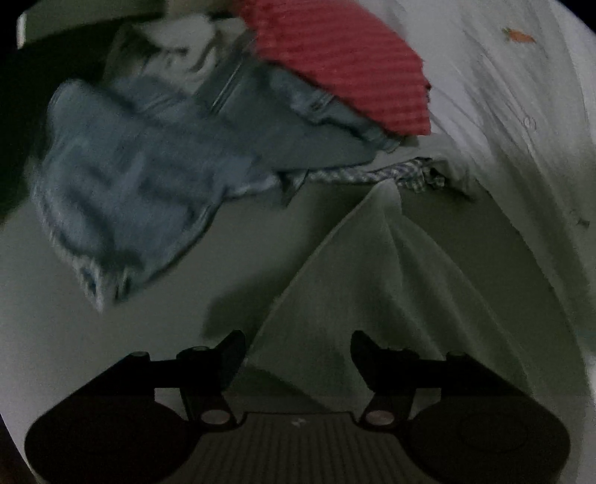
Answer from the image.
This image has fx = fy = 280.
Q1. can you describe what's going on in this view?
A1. a dark two-fingered gripper is at the bottom of a dim view, over a greyish surface with a plain grey-green cloth peaked up in the middle. blue denim and a red textured cloth are piled near the top, and a pale fabric with a small orange motif lies along the right side.

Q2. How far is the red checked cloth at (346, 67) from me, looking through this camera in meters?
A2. Approximately 0.225m.

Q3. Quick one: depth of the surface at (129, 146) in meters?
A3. The surface at (129, 146) sits about 0.164m away.

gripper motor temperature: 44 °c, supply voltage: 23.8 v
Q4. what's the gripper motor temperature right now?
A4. 44 °c

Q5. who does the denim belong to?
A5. i can't tell who owns it from a photo.

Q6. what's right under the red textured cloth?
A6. some folded denim

